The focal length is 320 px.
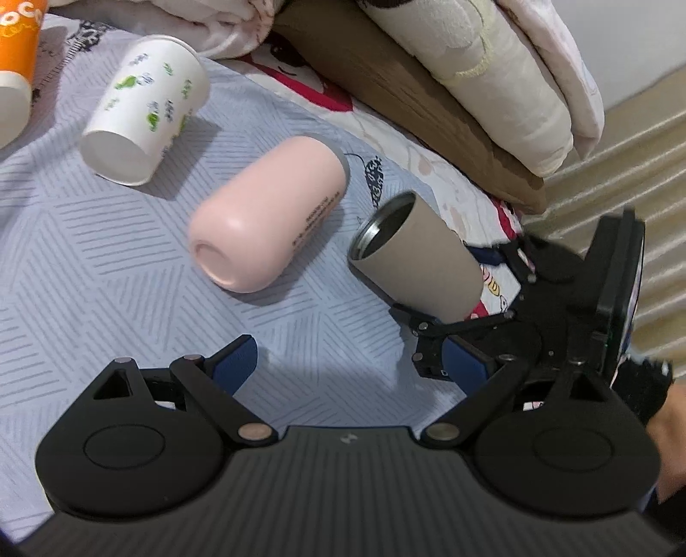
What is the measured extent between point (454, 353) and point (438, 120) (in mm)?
409

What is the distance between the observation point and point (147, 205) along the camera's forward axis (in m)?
0.167

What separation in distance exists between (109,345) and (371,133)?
372 mm

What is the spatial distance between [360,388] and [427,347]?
5.9 centimetres

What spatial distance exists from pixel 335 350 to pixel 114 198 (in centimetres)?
18.1

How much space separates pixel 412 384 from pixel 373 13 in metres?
0.413

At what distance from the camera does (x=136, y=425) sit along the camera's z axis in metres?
0.054

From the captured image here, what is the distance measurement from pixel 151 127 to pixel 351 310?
0.618ft

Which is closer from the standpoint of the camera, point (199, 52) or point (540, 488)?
point (540, 488)

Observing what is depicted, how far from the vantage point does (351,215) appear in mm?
285

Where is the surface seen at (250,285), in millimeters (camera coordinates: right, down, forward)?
(-51, 9, 164)

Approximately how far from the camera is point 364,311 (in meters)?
0.255

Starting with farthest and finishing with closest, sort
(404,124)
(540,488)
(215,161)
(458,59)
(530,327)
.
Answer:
(404,124)
(458,59)
(215,161)
(530,327)
(540,488)

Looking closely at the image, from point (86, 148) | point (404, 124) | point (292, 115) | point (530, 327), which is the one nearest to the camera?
point (86, 148)

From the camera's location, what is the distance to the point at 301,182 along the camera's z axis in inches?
6.99

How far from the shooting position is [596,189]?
0.819 m

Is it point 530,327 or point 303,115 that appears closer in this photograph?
point 530,327

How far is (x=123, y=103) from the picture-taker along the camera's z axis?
119 millimetres

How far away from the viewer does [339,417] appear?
0.668 feet

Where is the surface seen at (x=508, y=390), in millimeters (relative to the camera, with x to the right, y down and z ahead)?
(43, 33, 74)

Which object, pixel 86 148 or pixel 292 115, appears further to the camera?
pixel 292 115

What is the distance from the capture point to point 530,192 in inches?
22.89

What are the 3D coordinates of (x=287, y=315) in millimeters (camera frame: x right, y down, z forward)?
(-39, 31, 207)
